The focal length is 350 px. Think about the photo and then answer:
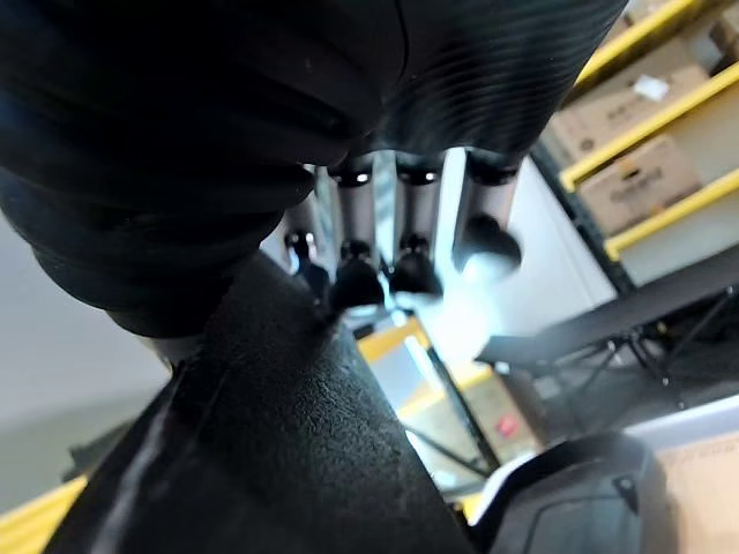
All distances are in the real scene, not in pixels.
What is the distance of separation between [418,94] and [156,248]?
6.1cm

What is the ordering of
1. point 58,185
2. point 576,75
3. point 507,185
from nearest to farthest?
point 58,185, point 576,75, point 507,185

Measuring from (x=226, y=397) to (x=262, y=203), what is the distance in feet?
0.124

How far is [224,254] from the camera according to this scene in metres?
0.073

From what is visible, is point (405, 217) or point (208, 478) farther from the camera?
point (405, 217)

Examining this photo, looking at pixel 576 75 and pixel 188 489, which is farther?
pixel 576 75

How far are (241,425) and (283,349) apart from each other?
0.077 feet

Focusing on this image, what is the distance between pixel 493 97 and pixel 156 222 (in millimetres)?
71

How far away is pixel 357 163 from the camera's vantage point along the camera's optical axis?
0.105 m

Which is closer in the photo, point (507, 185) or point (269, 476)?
point (269, 476)

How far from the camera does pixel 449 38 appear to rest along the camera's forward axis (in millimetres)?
60

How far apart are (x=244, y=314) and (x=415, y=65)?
0.062m

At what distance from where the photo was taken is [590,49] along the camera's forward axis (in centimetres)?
6.8

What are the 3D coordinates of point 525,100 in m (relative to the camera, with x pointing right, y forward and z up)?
(0.036, 0.076, 0.041)

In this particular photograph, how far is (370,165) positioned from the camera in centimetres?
10.8

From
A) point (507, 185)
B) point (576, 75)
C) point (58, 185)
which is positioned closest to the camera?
point (58, 185)

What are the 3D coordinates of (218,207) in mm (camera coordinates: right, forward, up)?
(-24, 59, 14)

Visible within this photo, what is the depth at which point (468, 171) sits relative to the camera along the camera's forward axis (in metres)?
0.107

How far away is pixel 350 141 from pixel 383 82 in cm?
1.2

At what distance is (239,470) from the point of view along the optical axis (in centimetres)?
6.0

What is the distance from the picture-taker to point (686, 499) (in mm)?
257

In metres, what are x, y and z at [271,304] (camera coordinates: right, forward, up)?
(-0.023, 0.089, -0.003)

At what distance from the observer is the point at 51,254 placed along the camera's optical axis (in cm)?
6.3
